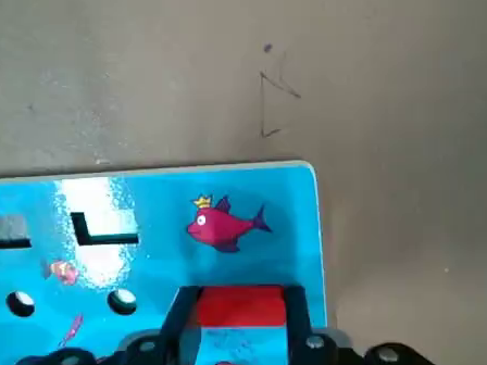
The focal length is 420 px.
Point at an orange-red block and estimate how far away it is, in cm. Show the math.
Pixel: (241, 307)
Endpoints: (240, 286), (240, 327)
Span in the image = 327 − 286 = 41 px
Physical span ≈ 1.5 cm
Distance from the camera = focal length × physical span / span in the image = 420 × 1.5 / 41 = 15.4 cm
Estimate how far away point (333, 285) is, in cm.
16.1
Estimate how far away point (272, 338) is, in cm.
16.7
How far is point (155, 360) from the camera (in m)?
0.102
